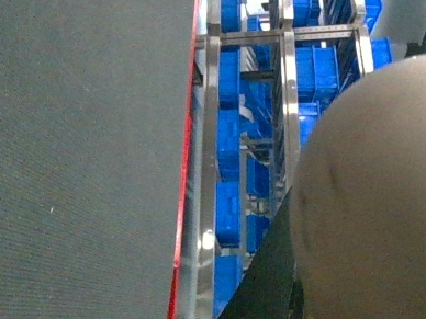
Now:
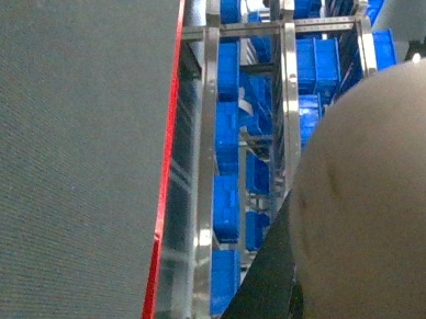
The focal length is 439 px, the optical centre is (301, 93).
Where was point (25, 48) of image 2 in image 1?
[71, 112]
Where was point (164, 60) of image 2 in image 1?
[176, 95]
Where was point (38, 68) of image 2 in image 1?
[81, 127]
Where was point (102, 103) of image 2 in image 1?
[128, 146]
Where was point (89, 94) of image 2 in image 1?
[118, 140]
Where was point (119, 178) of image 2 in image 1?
[142, 209]
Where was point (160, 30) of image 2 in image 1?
[173, 67]
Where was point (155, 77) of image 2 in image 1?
[169, 112]
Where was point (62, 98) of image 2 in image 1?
[98, 148]
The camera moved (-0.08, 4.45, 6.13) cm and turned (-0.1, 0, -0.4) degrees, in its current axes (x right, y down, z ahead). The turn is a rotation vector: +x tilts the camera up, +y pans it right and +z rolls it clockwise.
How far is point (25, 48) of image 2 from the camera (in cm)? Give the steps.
In image 1: (71, 112)
Lens distortion: small
Without the rotation = (71, 112) rotated by (0.1, 0, 0.4) degrees = (71, 110)
Shift in y = 110 - 48 = 62 px
Pixels from centre = 110 - 93 = 17 px
Depth = (focal length * move down - pixels from centre * move ahead) / shift = (439 * 4.45 - 17 * 6.13) / 62 = (1953.55 - 104.21) / 62 = 1849.34 / 62 = 29.8 cm
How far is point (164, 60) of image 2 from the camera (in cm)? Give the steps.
In image 1: (176, 95)
Lens distortion: small
Without the rotation = (176, 95) rotated by (0.1, 0, 0.4) degrees = (176, 93)
Shift in y = 93 - 60 = 33 px
Pixels from centre = 93 - 93 = 0 px
Depth = (focal length * move down - pixels from centre * move ahead) / shift = (439 * 4.45 - 0 * 6.13) / 33 = (1953.55 - 0) / 33 = 1953.55 / 33 = 59.2 cm
